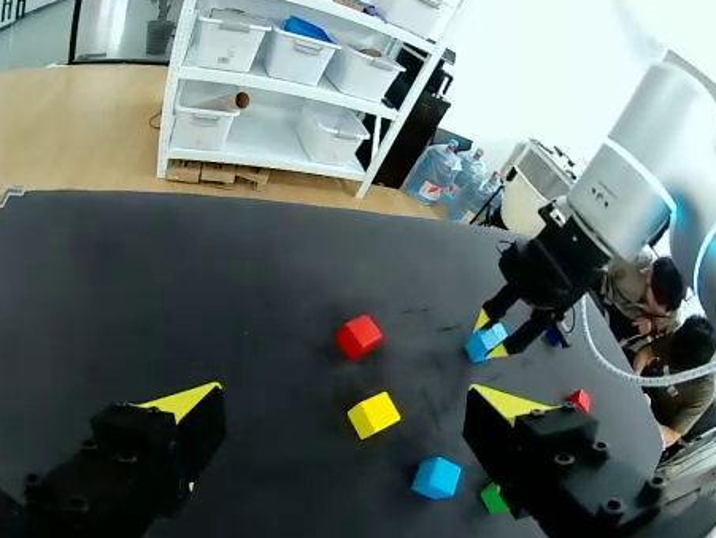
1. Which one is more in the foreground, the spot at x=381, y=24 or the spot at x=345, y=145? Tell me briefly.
The spot at x=381, y=24 is nearer.
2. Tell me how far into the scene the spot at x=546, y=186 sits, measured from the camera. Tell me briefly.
Its depth is about 2.46 meters.
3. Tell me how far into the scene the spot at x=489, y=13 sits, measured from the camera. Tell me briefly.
Depth: 1.67 meters.
